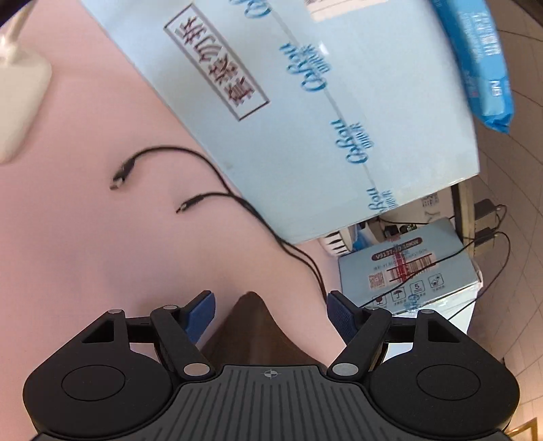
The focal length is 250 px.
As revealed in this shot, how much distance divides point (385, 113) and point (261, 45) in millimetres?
129

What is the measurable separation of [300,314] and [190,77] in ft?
0.962

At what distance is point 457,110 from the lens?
18.2 cm

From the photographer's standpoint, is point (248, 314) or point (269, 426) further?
point (248, 314)

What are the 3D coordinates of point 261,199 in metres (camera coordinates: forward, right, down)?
(0.286, -0.012, -0.038)

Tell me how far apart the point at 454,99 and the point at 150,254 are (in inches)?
11.78

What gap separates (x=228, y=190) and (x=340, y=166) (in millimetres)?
120

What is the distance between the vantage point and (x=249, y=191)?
28.0cm

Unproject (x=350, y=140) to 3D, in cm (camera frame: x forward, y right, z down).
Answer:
(22.9, 7.7, -9.1)

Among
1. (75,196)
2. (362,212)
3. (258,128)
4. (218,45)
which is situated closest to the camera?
(75,196)

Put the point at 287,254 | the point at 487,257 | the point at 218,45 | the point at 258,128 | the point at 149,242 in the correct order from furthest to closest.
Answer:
1. the point at 487,257
2. the point at 287,254
3. the point at 258,128
4. the point at 218,45
5. the point at 149,242

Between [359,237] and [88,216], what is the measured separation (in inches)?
22.63

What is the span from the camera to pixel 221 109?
21.8 centimetres

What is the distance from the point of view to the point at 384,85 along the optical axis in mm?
186

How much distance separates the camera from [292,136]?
23.3cm

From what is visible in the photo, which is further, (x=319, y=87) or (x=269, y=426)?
(x=319, y=87)

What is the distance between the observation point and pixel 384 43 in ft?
0.519

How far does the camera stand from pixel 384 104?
198mm

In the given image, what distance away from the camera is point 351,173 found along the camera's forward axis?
0.252 metres

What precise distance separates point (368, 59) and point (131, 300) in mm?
257

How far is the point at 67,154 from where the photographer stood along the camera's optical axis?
0.364 ft

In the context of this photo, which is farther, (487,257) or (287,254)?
(487,257)

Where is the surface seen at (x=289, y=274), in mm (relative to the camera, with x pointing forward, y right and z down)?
(319, 22, 52)
